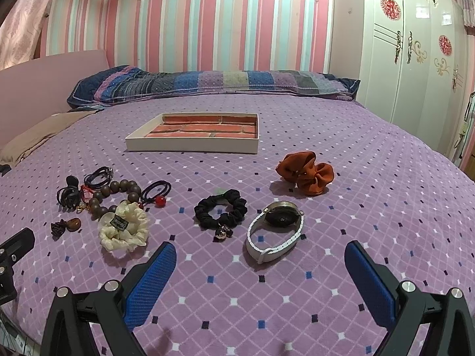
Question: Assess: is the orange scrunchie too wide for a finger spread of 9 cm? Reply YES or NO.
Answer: NO

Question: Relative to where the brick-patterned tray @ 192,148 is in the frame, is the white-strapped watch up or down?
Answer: down

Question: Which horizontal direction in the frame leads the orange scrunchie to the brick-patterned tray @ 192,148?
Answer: left

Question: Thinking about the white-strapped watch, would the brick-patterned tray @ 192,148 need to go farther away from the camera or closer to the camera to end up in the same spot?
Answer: closer

